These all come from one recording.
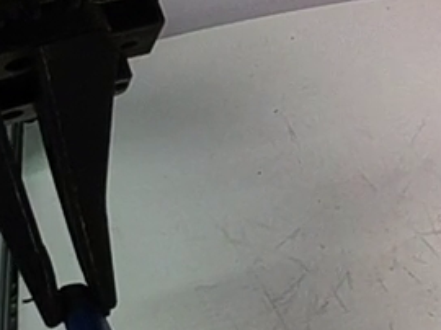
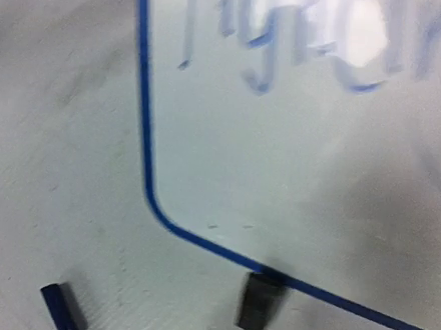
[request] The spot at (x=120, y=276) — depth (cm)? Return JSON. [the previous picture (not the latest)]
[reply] {"value_cm": 40}
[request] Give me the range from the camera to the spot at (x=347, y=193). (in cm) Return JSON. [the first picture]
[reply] {"value_cm": 44}
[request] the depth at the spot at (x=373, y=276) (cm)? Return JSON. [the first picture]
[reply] {"value_cm": 38}
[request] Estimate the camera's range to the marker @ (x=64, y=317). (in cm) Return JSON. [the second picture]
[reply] {"value_cm": 16}
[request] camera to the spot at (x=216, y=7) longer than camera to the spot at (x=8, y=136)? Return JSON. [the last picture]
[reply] {"value": false}
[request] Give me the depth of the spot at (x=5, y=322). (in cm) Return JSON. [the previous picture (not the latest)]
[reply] {"value_cm": 39}
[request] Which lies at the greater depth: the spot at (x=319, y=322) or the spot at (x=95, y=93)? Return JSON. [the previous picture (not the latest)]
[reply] {"value": "spot at (x=319, y=322)"}
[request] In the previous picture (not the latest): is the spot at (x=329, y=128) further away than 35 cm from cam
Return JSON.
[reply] {"value": true}
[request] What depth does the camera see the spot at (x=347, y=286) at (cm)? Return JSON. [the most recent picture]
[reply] {"value_cm": 12}
